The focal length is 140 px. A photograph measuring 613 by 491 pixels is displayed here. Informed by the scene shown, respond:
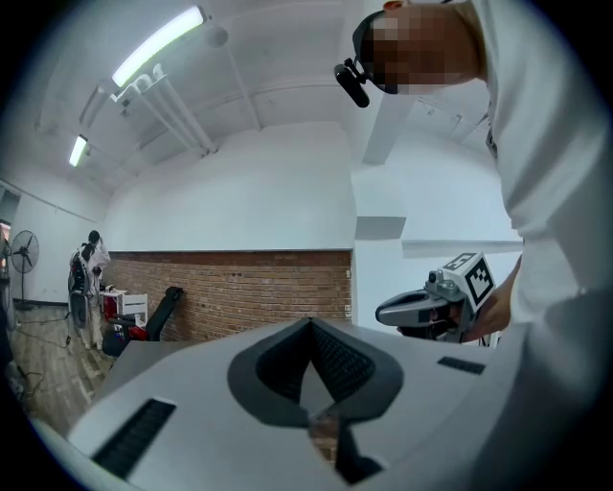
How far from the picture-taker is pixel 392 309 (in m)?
0.19

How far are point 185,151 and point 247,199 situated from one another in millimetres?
1827

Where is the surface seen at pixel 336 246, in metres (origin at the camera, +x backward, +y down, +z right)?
(-1.199, 0.019, 0.253)

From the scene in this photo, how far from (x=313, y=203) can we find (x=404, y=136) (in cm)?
161.2

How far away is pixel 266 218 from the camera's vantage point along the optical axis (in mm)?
1301

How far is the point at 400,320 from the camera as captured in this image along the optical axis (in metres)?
0.18

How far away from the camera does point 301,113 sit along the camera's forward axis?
146.7 centimetres

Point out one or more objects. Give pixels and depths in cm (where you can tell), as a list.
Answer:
- brick wall (239, 293): 130.6 cm
- black chair (164, 310)
- long lamp (158, 43)
- fan (21, 252)

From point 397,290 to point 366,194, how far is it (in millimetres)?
805

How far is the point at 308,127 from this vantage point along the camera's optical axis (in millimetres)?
1546

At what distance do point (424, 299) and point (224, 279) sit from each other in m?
1.58

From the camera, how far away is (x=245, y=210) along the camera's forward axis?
1.34 m

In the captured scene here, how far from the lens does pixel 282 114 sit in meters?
1.47

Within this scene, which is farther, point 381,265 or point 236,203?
point 236,203

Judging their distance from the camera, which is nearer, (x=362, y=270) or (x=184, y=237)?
(x=362, y=270)

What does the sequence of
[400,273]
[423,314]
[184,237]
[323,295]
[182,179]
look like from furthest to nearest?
1. [182,179]
2. [184,237]
3. [323,295]
4. [400,273]
5. [423,314]

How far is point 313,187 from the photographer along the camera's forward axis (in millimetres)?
1332

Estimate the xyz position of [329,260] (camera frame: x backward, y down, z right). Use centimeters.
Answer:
(-130.9, 14.5, 21.4)
